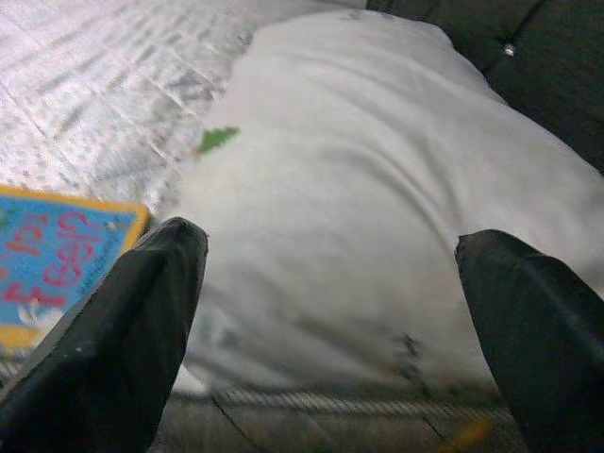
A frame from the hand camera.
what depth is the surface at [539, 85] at about 0.397m
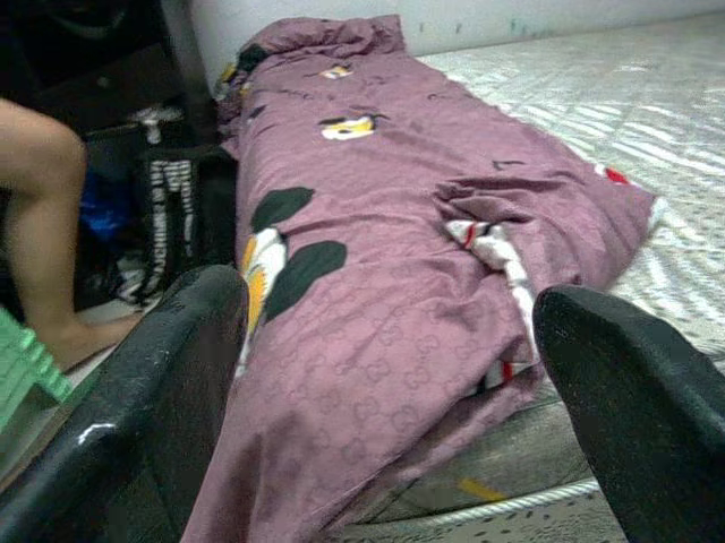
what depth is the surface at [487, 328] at about 0.289m
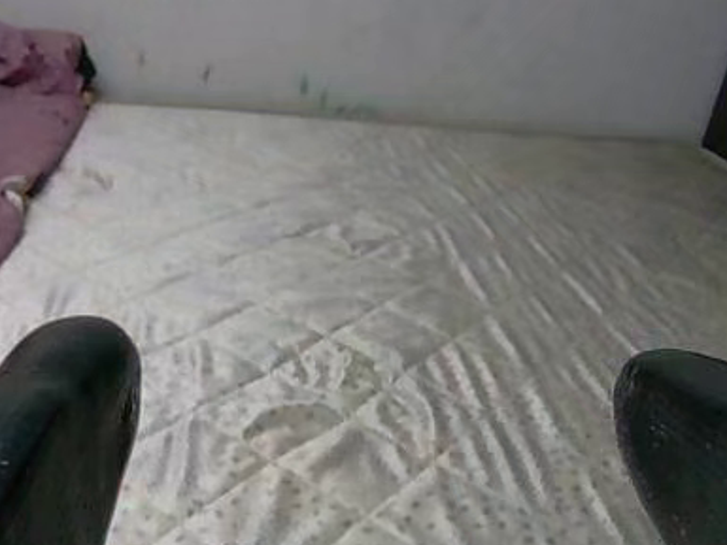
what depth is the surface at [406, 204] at about 1.180m
